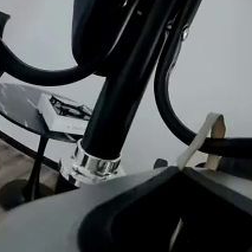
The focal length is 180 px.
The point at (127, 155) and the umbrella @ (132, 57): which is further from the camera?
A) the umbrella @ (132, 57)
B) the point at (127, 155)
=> B
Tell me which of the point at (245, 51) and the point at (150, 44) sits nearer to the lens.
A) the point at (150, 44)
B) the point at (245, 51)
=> A
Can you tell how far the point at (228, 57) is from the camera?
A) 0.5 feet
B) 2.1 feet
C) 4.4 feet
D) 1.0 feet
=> C
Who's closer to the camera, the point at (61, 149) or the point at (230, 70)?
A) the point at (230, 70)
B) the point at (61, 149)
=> A
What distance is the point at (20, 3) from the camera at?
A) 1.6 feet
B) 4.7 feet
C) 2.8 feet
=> B
